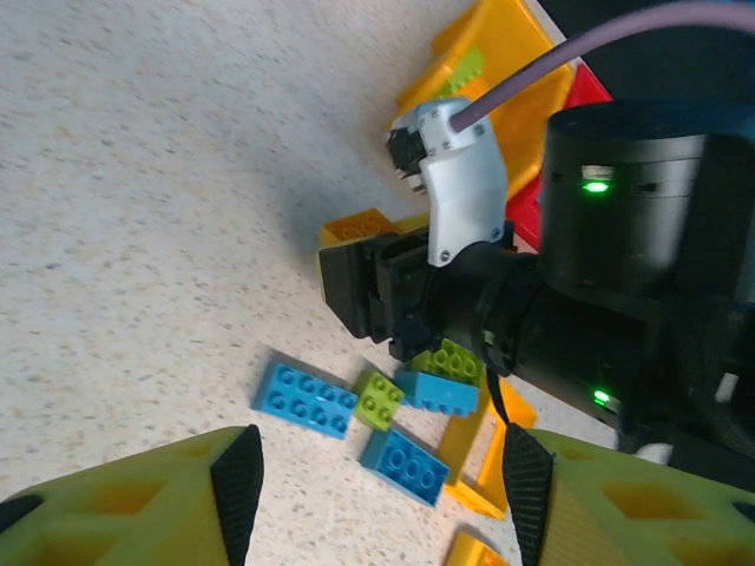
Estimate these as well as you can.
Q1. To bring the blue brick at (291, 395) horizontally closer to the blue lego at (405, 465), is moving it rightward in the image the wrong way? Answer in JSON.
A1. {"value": "no"}

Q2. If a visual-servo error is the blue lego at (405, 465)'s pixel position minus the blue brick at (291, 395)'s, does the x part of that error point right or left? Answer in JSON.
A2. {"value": "right"}

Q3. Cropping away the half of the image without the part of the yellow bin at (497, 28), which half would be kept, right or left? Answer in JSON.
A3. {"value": "right"}

